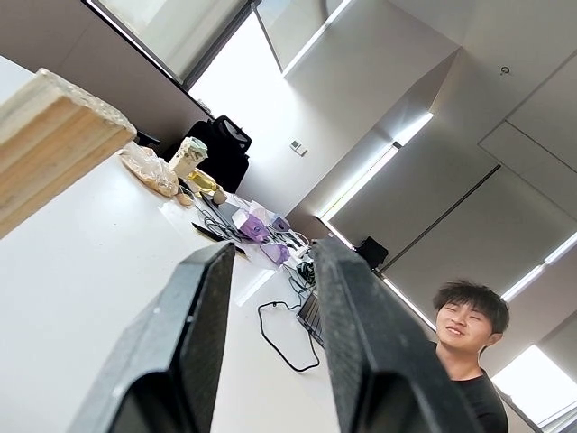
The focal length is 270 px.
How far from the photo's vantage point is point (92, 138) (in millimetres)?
110

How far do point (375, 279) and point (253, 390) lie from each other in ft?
1.35

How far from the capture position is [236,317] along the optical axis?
1.730 feet

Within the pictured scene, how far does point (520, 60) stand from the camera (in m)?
1.80

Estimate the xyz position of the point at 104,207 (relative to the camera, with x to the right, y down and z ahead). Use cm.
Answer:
(-31.4, -4.3, 48.5)

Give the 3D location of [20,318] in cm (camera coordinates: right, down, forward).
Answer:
(-24.0, 8.0, 24.8)

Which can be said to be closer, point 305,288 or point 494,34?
point 305,288

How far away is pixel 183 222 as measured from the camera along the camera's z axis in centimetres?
69.5

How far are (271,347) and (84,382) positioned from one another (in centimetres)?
34.6

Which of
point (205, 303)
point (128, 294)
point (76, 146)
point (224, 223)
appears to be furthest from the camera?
point (224, 223)

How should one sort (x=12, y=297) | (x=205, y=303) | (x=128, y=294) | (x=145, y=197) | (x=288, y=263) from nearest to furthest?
(x=205, y=303)
(x=12, y=297)
(x=128, y=294)
(x=145, y=197)
(x=288, y=263)

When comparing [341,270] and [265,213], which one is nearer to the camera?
[341,270]

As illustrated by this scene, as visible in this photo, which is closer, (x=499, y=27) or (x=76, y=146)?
(x=76, y=146)

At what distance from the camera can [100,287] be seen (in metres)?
0.35

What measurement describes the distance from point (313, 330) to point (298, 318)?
0.05 meters

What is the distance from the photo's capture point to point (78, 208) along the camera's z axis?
434 mm

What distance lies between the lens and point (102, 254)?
0.39m

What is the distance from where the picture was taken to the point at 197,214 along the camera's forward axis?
32.12 inches

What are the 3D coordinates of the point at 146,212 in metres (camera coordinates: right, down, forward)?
(-0.290, -0.042, 0.589)

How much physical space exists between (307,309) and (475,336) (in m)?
0.50

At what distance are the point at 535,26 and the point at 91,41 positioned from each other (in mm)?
2401

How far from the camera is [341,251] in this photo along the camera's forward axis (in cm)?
8.4

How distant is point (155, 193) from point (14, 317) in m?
0.49
